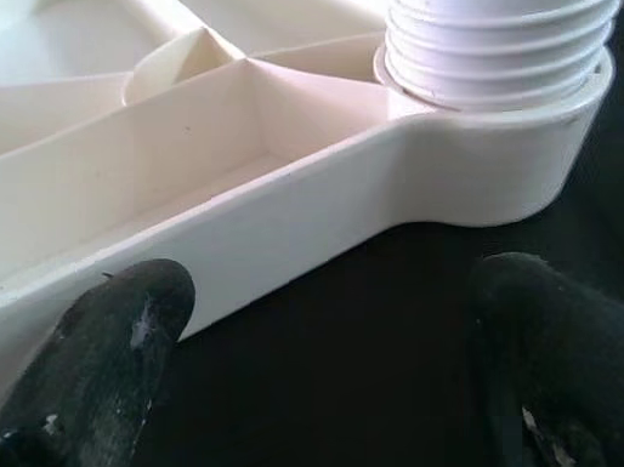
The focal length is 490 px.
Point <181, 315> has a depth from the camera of 89 mm.
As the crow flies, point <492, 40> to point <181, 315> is 78 mm.
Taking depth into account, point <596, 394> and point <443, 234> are 67 mm apart.
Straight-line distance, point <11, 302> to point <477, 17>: 97 mm.
